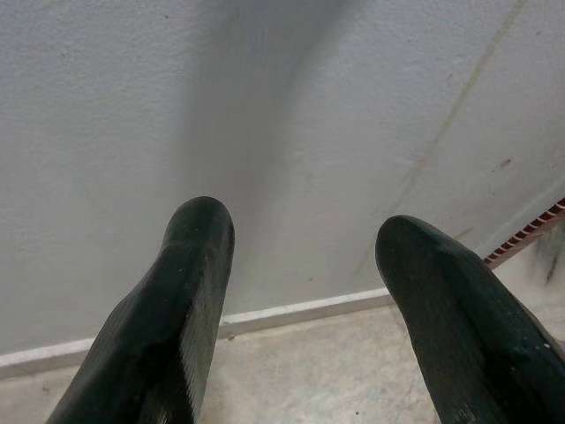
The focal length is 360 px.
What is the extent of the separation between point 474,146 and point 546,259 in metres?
0.78

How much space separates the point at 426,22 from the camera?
258 millimetres

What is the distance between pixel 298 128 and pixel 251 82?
67 mm

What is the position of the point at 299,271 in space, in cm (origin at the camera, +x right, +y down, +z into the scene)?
(2.5, 9.7, 57.5)

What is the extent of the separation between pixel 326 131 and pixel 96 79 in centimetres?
18.6

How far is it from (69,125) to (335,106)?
20.7 centimetres

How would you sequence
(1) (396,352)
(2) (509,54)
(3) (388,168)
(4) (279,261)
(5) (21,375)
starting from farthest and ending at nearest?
(1) (396,352) > (5) (21,375) > (4) (279,261) > (3) (388,168) > (2) (509,54)

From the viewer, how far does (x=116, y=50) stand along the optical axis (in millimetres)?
223

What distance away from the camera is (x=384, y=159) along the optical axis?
0.38 metres

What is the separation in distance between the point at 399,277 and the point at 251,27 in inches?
7.81

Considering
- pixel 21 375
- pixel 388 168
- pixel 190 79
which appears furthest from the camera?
pixel 21 375

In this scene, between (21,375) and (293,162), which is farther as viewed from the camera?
(21,375)

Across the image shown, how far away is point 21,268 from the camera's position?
391mm

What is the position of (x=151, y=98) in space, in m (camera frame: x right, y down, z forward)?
(-0.095, -0.081, 0.256)

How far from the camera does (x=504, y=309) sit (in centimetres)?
6.1

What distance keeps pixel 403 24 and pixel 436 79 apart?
7.1cm

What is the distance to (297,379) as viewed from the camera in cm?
71.8

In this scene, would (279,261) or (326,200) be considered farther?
(279,261)

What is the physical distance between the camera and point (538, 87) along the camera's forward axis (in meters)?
0.34

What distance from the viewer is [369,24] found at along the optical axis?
0.25 meters

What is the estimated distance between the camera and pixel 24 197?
0.31 metres

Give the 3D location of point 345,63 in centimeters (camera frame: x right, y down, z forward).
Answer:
(4.7, -11.2, 27.0)

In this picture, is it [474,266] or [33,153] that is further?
[33,153]
